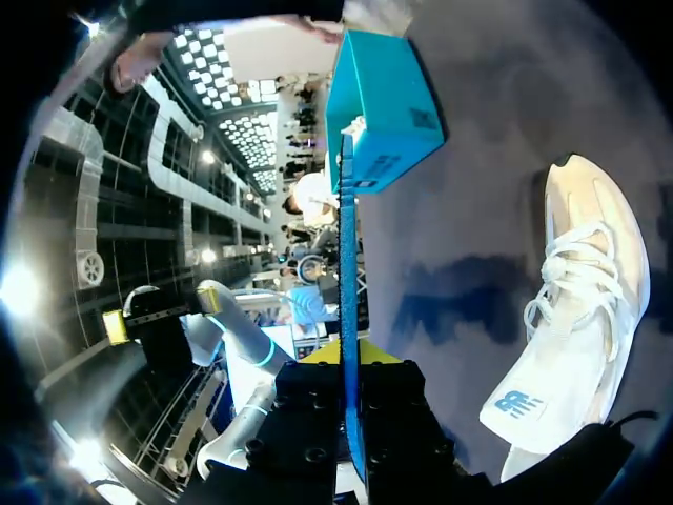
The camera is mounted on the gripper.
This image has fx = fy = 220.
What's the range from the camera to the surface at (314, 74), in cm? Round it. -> 441 centimetres
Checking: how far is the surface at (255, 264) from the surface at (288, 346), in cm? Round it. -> 655 centimetres
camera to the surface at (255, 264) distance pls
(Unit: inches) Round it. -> 298 inches
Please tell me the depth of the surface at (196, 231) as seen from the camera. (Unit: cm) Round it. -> 592 centimetres
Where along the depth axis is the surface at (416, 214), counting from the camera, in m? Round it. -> 0.45 metres
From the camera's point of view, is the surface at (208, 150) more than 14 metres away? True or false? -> False
